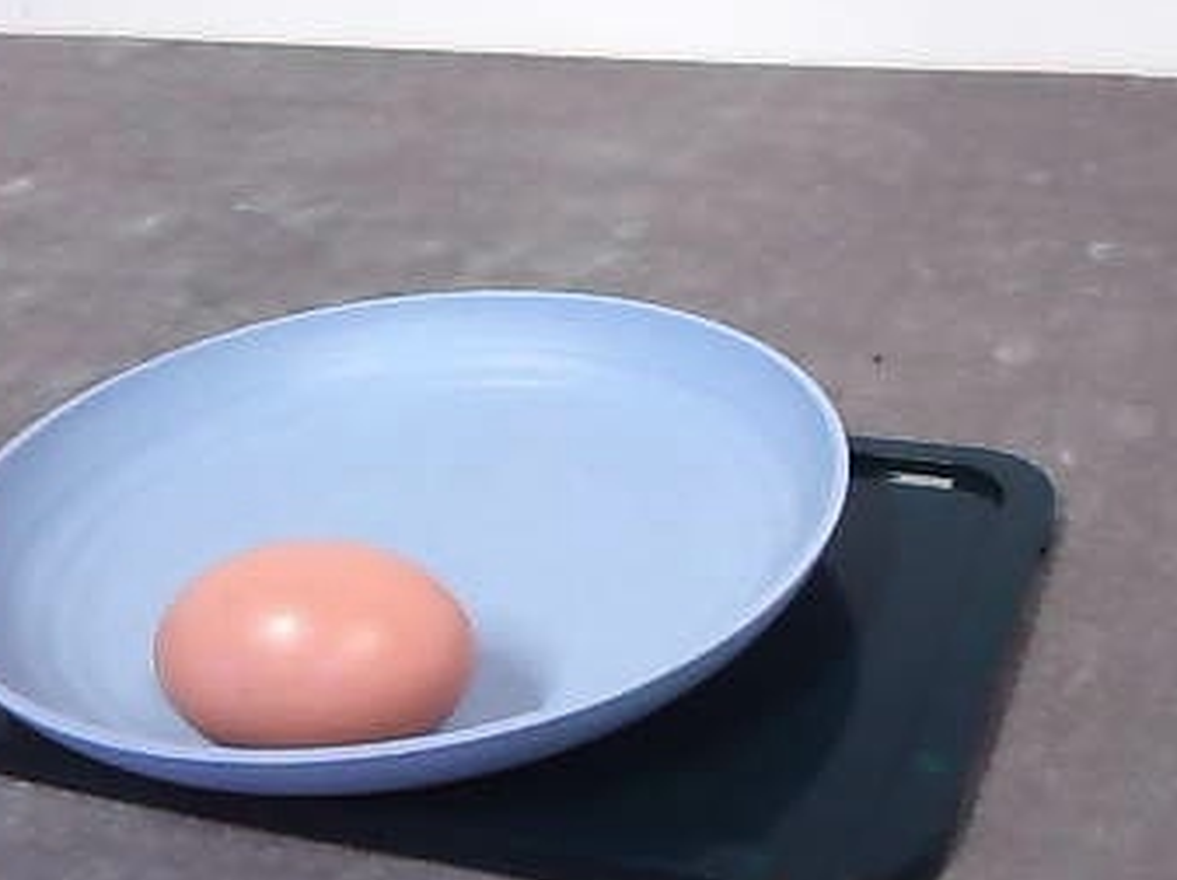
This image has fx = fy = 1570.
Check the length of the egg at [295, 644]. Answer in mm.
Answer: Approximately 58 millimetres
Need depth of the blue plate at [623, 476] from the camera. Answer in mm.
Answer: Approximately 395 millimetres
